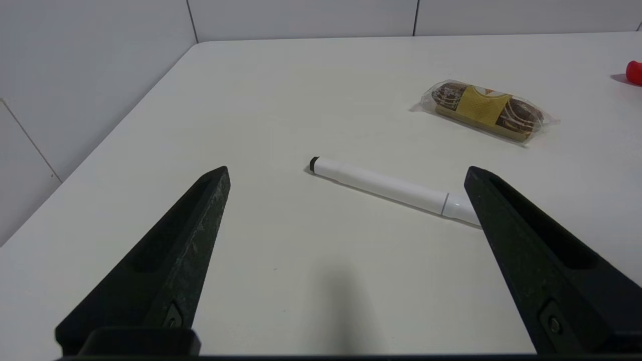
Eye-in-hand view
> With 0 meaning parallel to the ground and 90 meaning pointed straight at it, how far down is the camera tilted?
40 degrees
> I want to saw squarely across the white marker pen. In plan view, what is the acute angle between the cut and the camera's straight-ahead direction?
26 degrees
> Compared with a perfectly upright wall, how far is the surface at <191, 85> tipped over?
90 degrees
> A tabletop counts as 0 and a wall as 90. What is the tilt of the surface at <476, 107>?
69 degrees
